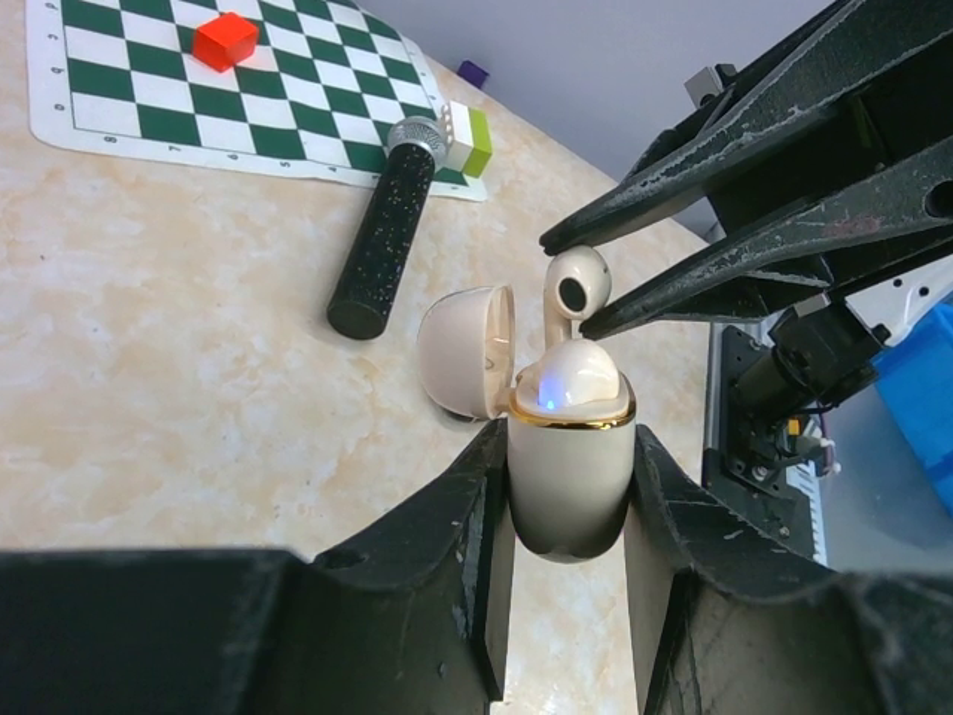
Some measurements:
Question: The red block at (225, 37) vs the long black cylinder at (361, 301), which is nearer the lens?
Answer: The long black cylinder

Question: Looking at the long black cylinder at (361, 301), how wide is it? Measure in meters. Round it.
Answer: 0.04 m

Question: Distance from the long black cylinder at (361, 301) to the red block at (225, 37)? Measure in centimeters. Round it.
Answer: 28 cm

